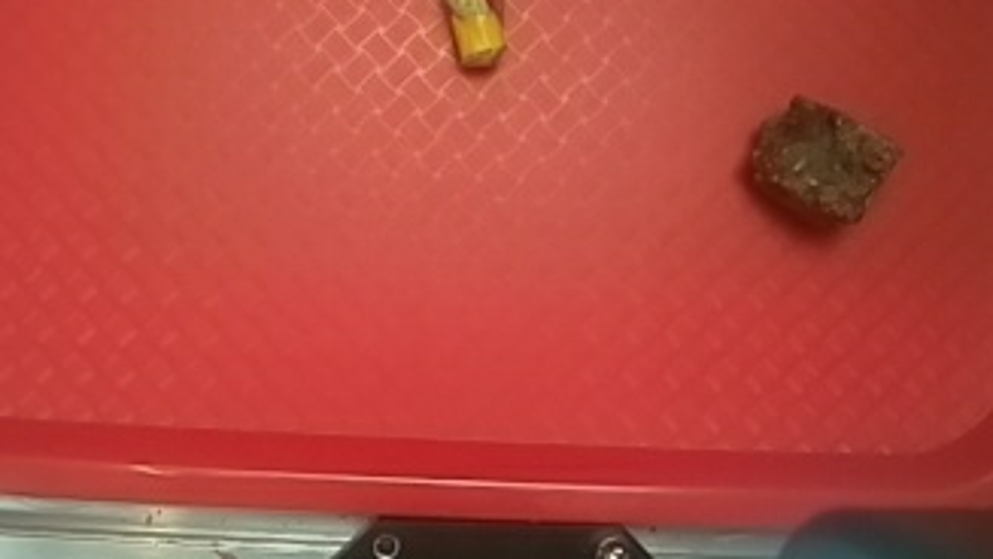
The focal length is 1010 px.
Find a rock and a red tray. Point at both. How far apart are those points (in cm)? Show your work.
Rock: at (827, 162), depth ≈ 26.4 cm
Red tray: at (353, 405), depth ≈ 28.1 cm
Difference across the image ≈ 14.3 cm
Depth difference = 28.1 - 26.4 = 1.7 cm
Straight-line distance = √(difference across the image² + depth difference²) = √(14.3² + 1.7²) = 14.4 cm
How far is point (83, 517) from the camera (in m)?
0.285
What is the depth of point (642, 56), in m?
0.282
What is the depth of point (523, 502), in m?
0.265
